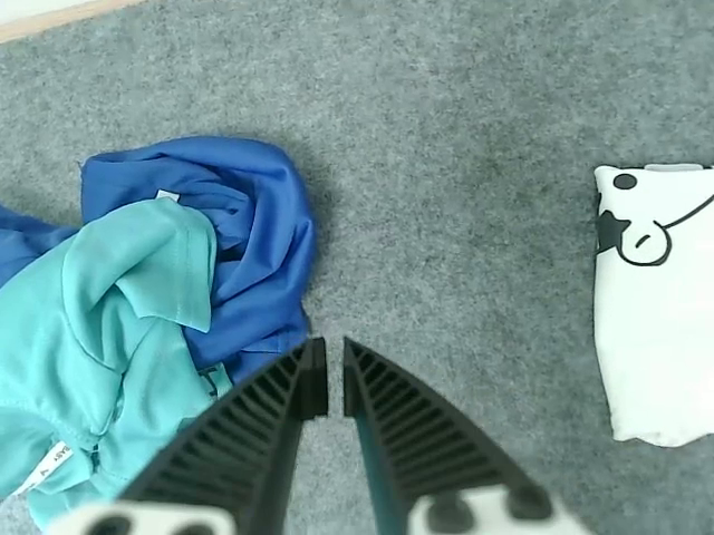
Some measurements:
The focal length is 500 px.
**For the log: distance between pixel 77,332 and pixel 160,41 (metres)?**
0.209 meters.

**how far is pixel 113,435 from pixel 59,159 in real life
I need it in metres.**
0.191 meters.

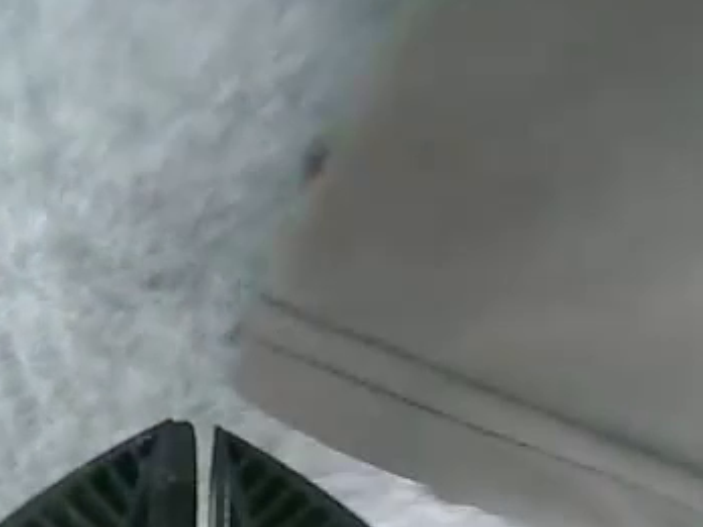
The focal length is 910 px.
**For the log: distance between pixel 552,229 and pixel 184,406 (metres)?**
0.085 meters.

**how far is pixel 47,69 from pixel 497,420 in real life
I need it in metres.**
0.105 meters.

